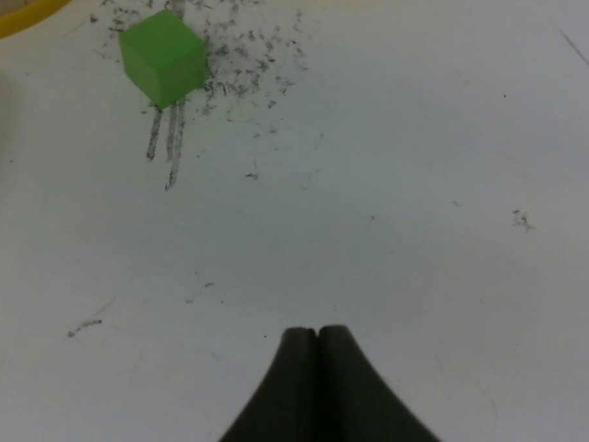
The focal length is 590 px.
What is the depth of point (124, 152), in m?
0.33
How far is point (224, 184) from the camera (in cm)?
32.9
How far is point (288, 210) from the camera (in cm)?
32.8
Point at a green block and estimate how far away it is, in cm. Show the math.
Position in the image: (163, 48)
Edges: (130, 79), (197, 35)
Apparent size = √((197 − 130)² + (79 − 35)²) = 80 px
Actual size ≈ 4.8 cm
Depth = focal length × actual size / apparent size = 590 × 4.8 / 80 = 35.4 cm
